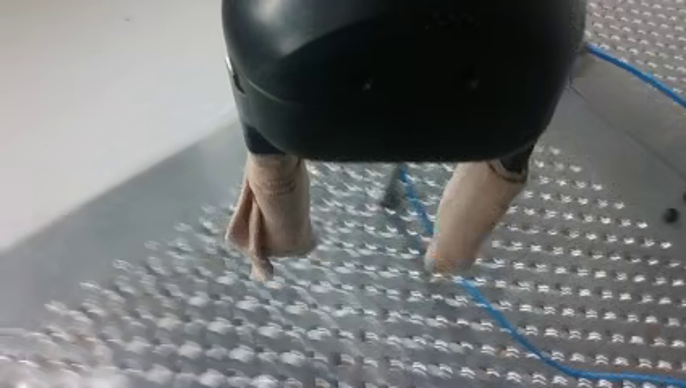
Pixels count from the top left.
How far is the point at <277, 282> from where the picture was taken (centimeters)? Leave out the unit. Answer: 29.8
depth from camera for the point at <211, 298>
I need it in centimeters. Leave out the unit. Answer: 28.8
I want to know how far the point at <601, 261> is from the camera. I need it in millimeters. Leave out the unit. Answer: 334
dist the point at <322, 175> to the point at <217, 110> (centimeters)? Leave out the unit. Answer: 9.1
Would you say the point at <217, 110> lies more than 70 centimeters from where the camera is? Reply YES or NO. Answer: NO
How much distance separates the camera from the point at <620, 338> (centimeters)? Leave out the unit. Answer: 30.8
